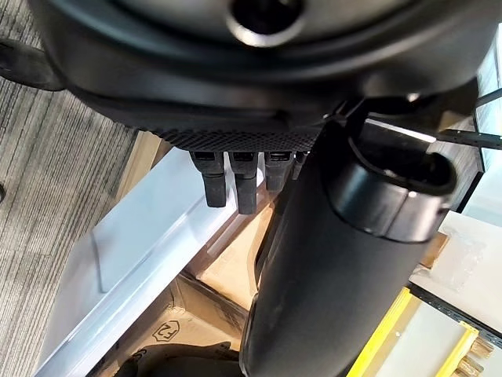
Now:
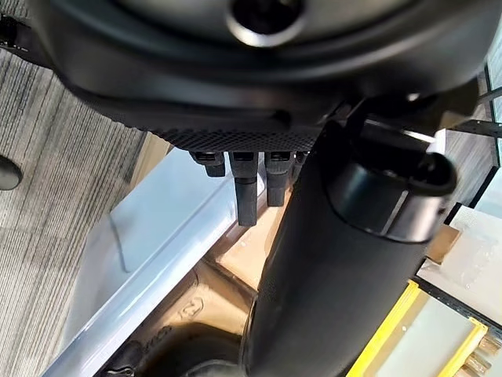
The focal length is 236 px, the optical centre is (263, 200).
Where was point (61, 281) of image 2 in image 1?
[46, 298]
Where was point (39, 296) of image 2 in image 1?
[23, 314]
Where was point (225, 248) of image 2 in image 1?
[206, 264]
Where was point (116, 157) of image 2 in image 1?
[101, 172]
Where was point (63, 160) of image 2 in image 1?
[47, 177]
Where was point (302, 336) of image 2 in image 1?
on the gripper
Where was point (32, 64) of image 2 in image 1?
[15, 82]
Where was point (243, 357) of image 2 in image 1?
on the gripper
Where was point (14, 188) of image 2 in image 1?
out of view
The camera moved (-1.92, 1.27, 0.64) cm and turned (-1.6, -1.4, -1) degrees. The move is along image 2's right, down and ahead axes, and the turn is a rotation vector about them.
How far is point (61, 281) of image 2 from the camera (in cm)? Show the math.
Same point in image 1: (46, 298)
Lens distortion: small
With the camera's turn undone = (46, 298) rotated by (1.6, 1.4, 1) degrees = (57, 285)
Disparity in x = 57 − 61 = -4 px, too small to triangulate
Estimated depth ≈ 58.7 cm
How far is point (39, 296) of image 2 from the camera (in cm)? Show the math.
Same point in image 1: (23, 314)
Lens distortion: too large to triangulate
Estimated depth ≈ 57.4 cm
